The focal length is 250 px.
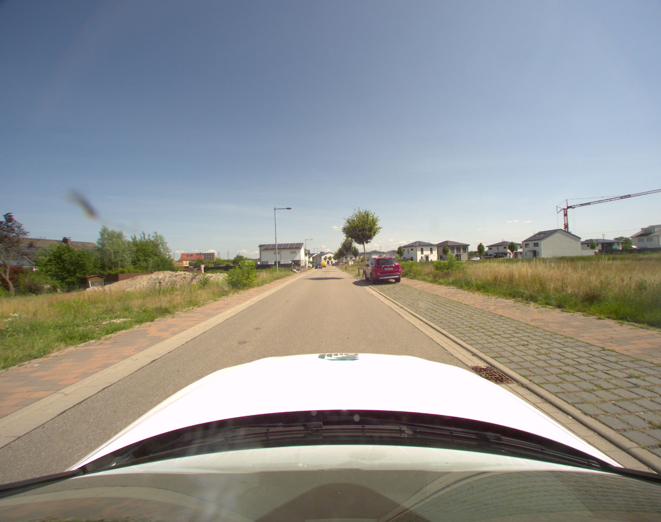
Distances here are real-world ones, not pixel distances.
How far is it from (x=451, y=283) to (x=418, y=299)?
15.6 feet

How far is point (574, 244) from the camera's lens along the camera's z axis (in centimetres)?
7821

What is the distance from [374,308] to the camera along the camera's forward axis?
788 centimetres

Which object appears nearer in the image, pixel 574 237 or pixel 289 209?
pixel 289 209

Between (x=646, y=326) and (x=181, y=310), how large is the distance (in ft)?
37.1

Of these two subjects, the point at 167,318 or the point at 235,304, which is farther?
the point at 235,304

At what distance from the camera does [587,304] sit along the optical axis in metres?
5.98

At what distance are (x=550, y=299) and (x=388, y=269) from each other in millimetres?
8466

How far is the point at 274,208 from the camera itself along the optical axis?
74.6ft

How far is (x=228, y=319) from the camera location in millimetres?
6684

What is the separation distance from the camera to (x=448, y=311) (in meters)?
6.84

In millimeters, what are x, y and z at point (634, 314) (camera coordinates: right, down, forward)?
(6033, 1096, 4980)

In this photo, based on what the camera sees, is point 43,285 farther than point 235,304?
Yes

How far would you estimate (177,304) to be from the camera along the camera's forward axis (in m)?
8.68

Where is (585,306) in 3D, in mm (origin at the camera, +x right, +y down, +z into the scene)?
(5994, 1107, 5910)

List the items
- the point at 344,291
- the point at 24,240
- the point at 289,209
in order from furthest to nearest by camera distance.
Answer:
1. the point at 24,240
2. the point at 289,209
3. the point at 344,291

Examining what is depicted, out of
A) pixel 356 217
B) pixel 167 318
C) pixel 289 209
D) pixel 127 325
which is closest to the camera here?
pixel 127 325

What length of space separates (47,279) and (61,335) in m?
37.8

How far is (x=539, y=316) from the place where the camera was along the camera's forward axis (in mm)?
5719

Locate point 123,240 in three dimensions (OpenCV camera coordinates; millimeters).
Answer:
(-35491, -3154, 41558)

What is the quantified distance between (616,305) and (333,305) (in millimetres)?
6840

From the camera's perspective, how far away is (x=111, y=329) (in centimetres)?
574

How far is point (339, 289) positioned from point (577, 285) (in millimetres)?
9091
